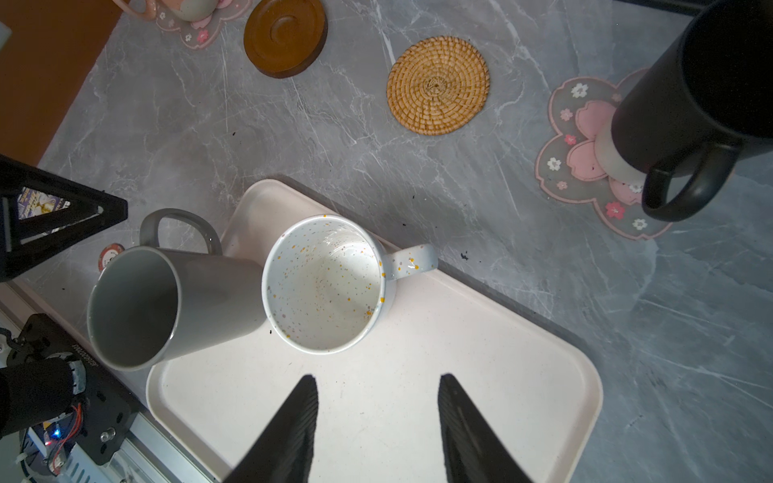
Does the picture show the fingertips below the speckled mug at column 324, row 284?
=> Yes.
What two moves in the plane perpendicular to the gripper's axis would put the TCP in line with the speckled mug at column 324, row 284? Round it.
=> It's 5 cm left and 8 cm down in the gripper's frame.
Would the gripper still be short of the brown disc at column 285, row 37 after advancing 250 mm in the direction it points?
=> Yes.
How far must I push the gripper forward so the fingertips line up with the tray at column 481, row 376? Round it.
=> 10 cm from the fingertips.
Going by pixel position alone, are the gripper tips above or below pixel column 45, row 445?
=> In the image, the gripper tips are above pixel column 45, row 445.
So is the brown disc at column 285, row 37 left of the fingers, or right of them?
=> Easy: left.
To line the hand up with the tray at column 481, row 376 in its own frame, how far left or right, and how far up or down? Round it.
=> Aligning the claw with the tray at column 481, row 376 in the tool frame takes 10 cm right and 13 cm down.
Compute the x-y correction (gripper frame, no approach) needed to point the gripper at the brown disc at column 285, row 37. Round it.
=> The in-plane displacement from the gripper axis to the brown disc at column 285, row 37 amounts to 11 cm left and 14 cm up.
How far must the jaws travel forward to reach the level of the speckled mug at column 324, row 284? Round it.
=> 16 cm forward.
